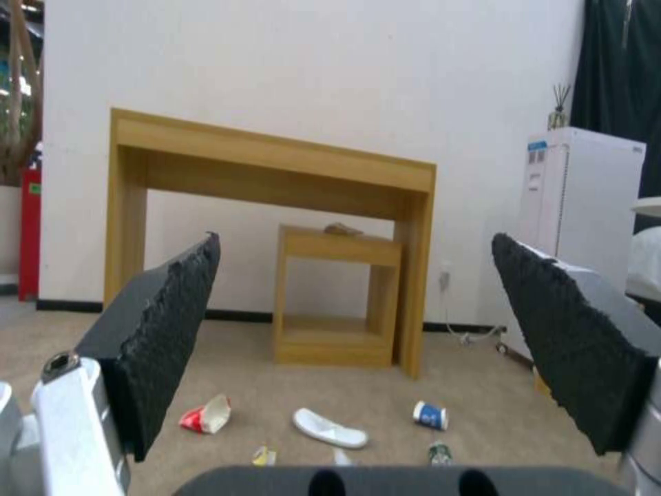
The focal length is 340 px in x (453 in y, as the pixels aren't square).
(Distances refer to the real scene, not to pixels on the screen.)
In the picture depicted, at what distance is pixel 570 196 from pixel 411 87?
1.002 m

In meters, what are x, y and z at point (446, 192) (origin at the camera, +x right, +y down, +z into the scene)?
(0.761, -0.279, 2.211)

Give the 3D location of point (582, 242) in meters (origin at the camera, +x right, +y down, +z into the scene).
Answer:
(1.316, -0.026, 1.739)

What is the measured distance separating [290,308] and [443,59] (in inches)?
60.76

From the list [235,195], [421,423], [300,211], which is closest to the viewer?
[421,423]

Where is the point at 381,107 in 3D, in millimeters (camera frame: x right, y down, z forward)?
(305, -661, 2070)

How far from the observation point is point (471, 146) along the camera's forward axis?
222.8 centimetres

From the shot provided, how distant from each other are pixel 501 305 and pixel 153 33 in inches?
99.94

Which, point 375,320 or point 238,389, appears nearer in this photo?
point 238,389

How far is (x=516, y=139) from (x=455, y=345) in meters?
1.173

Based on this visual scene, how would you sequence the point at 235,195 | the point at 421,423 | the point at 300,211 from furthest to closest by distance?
the point at 300,211 > the point at 235,195 > the point at 421,423

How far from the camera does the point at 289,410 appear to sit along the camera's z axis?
3.937 ft

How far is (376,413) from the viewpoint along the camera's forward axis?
125.4 cm

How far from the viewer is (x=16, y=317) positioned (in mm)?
1633

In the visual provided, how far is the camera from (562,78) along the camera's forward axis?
2.358 m

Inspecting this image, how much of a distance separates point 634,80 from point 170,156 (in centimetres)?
320.4

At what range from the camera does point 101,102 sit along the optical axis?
1.750m

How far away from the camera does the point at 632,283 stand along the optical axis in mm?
2258

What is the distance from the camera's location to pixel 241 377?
4.513 ft

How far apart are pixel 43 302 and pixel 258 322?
3.644 feet

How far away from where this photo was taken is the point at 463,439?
1.172 metres

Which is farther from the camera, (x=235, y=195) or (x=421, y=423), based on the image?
(x=235, y=195)
